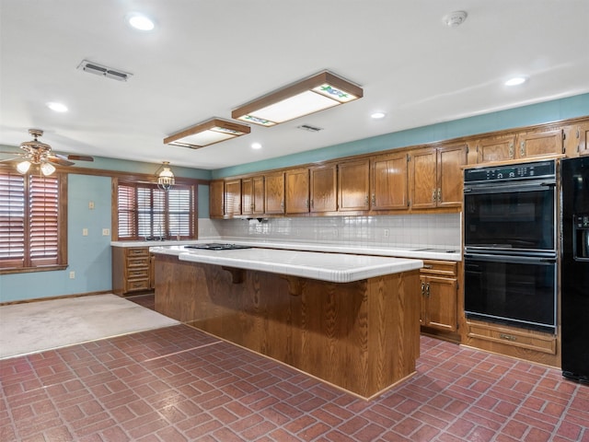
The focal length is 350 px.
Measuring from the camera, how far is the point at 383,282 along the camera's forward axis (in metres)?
2.58

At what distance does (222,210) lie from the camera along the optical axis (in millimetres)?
7387

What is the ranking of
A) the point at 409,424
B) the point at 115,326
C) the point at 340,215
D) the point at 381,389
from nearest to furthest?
the point at 409,424, the point at 381,389, the point at 115,326, the point at 340,215

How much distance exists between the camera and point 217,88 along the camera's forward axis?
3111mm

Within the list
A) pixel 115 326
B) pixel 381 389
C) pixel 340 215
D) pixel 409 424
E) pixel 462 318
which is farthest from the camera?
pixel 340 215

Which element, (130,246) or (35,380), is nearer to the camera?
(35,380)

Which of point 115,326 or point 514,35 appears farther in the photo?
point 115,326

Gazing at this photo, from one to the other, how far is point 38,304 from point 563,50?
6.95m

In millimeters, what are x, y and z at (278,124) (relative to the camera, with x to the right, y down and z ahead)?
(-179, -1069, 3920)

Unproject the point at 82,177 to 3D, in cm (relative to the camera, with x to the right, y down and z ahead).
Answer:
(-362, -75, 602)

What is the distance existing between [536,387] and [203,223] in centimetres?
635

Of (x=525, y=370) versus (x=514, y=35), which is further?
(x=525, y=370)

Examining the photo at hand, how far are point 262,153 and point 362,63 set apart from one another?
3.52 m

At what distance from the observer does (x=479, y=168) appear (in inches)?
136

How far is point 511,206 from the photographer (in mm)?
3266

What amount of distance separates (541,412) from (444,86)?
2.56m

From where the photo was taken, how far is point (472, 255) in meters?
3.49

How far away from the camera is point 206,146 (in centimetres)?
532

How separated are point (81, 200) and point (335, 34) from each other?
5494 millimetres

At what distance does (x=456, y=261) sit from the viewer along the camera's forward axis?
11.9 feet

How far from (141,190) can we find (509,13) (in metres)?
6.37

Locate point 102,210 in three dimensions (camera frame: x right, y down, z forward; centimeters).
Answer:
(-340, -19, 625)

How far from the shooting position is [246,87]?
3080 millimetres
